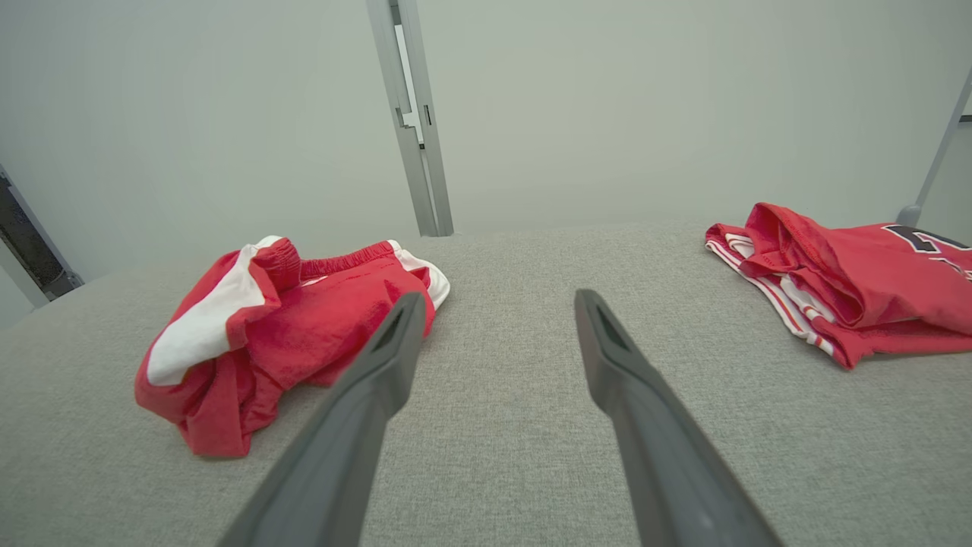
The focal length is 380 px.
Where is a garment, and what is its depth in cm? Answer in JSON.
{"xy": [275, 321], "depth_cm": 24.0}
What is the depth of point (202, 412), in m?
0.21
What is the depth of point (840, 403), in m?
0.22
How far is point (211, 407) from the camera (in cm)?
21.6
